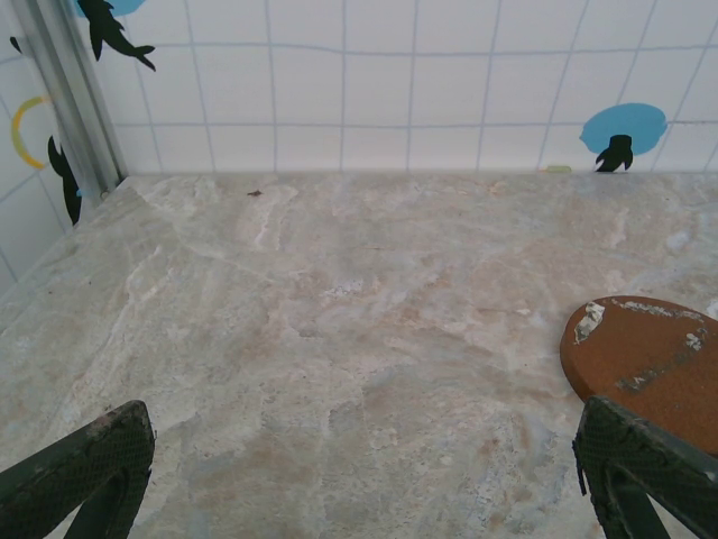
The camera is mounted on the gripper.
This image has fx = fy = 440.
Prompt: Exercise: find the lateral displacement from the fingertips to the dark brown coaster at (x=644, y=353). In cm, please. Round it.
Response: 16 right

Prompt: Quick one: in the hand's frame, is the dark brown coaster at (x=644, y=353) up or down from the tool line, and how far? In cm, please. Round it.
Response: 8 down

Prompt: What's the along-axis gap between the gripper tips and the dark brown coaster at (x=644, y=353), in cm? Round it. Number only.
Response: 13

